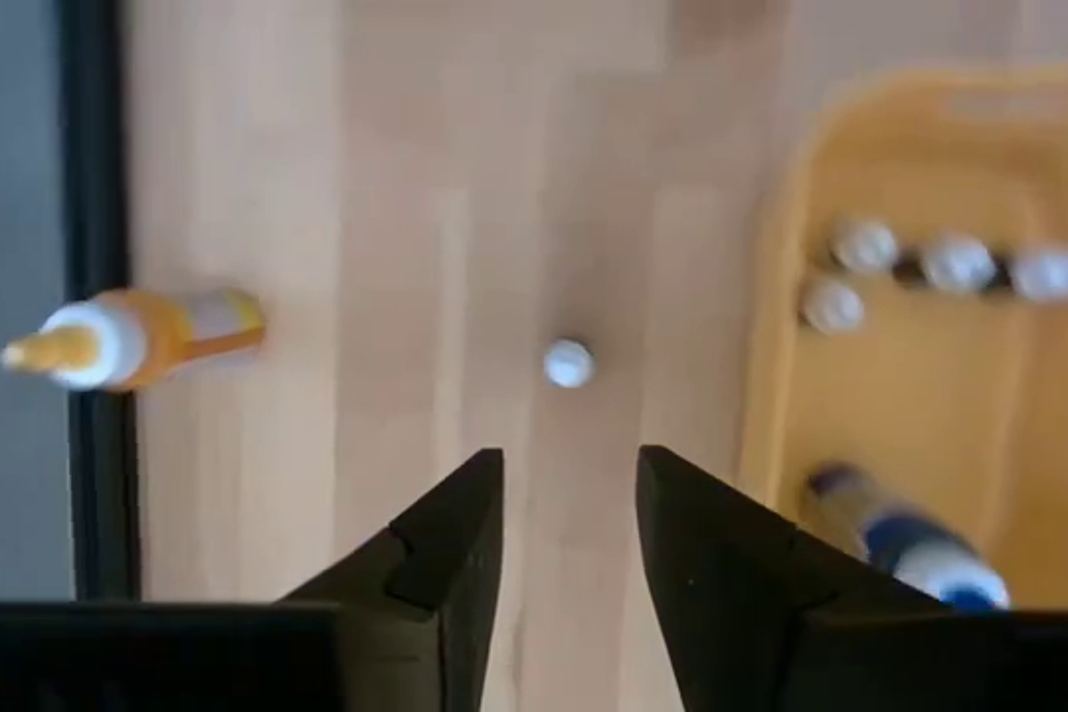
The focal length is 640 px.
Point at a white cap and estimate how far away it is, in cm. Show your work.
Position in the image: (1051, 269)
Endpoints: (1052, 248), (1052, 301)
Size in the image = 301 - 248 = 53 px
Physical size ≈ 2.0 cm
Distance = focal length · physical size / size in the image = 640 · 2.0 / 53 = 24.2 cm
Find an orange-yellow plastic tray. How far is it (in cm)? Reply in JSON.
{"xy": [972, 396], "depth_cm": 27.7}
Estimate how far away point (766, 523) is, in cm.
7.5
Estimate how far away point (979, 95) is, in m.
0.202
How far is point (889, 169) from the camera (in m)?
0.265
